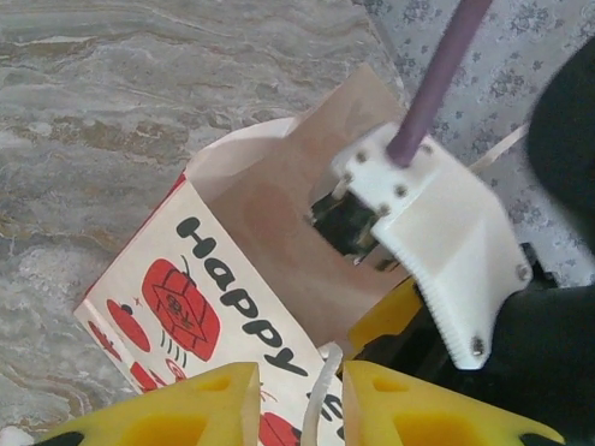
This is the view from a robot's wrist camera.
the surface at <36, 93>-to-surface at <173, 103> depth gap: 71mm.
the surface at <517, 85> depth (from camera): 643mm.
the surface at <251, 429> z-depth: 80mm.
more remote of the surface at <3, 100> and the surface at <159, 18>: The surface at <159, 18>.
